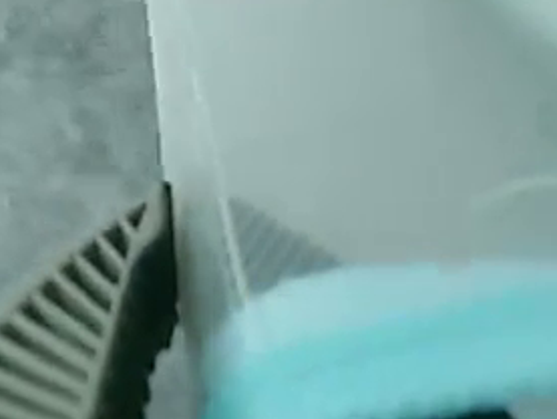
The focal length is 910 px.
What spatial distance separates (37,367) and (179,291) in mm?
34

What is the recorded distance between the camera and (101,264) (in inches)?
4.50

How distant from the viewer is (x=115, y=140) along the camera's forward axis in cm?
22.2

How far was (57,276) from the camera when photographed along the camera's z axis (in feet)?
0.355

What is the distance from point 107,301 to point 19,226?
12.5cm

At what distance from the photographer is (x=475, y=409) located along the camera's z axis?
0.089 meters

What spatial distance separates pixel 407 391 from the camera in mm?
88

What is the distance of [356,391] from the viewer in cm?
8.8

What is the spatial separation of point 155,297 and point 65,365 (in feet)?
0.077

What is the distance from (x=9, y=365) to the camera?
9.5 centimetres

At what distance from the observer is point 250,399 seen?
9.1cm

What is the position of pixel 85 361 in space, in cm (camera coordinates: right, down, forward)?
(-2.0, 1.5, 9.6)

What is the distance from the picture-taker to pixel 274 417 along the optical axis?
8.8 cm

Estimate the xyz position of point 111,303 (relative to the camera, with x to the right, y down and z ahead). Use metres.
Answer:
(-0.019, 0.011, 0.105)

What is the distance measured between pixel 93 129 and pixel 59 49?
22mm

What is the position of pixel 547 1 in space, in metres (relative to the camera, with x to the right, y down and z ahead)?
(0.059, -0.045, 0.195)
